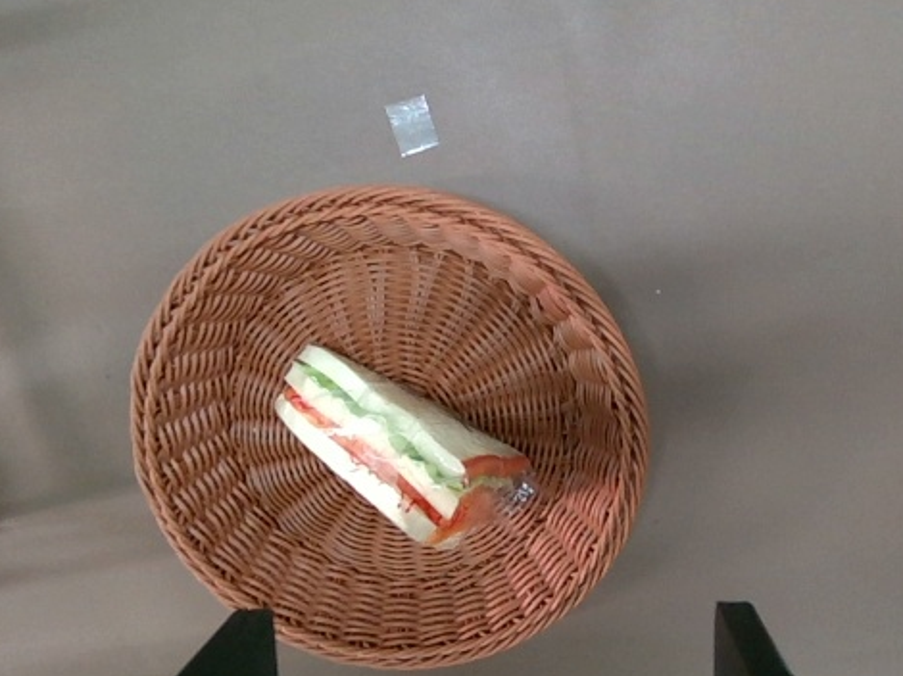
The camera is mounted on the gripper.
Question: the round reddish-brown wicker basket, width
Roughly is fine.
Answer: 11 in

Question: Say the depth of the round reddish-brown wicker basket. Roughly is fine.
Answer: 17 in

